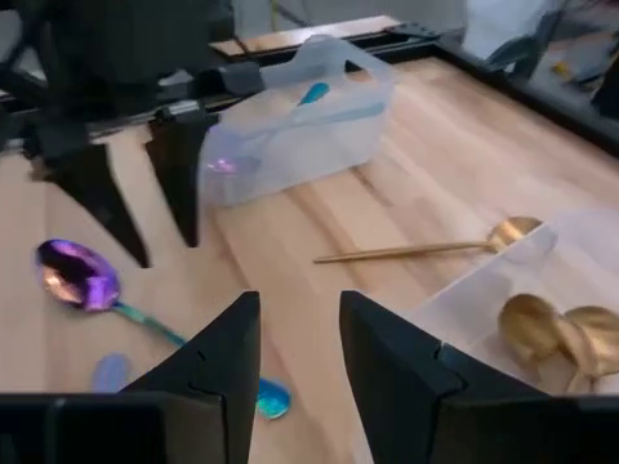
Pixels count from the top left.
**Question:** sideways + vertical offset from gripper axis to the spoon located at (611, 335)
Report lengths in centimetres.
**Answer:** 18.9 to the right and 8.4 down

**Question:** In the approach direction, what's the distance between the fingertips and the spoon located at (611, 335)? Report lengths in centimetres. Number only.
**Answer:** 10.9

